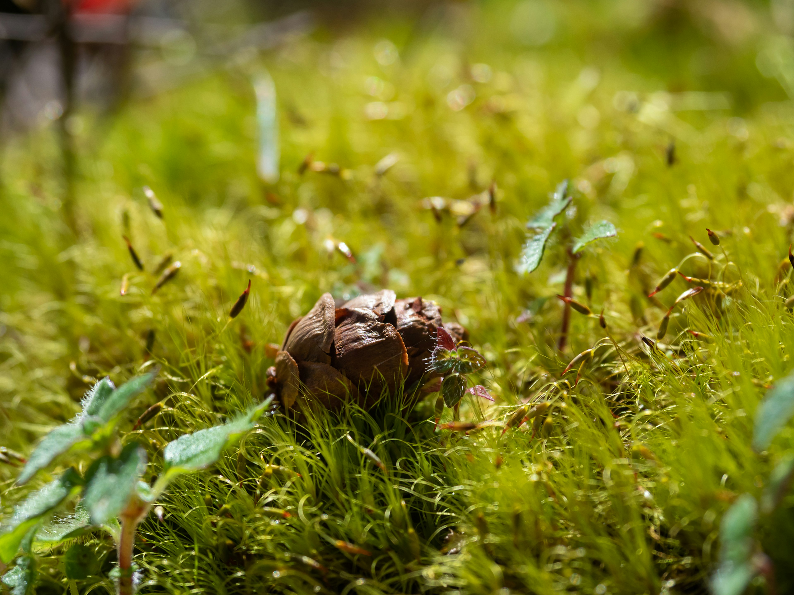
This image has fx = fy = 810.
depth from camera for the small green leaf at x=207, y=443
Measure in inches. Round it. Approximately 3 in.
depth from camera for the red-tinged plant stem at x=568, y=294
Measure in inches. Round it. Approximately 4 in.
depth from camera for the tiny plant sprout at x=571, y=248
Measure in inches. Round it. Approximately 4 in.
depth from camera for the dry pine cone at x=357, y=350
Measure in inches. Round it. Approximately 4 in.
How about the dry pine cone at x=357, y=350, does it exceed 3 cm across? No.
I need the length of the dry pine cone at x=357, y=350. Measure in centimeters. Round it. I make the dry pine cone at x=357, y=350 about 2 cm.
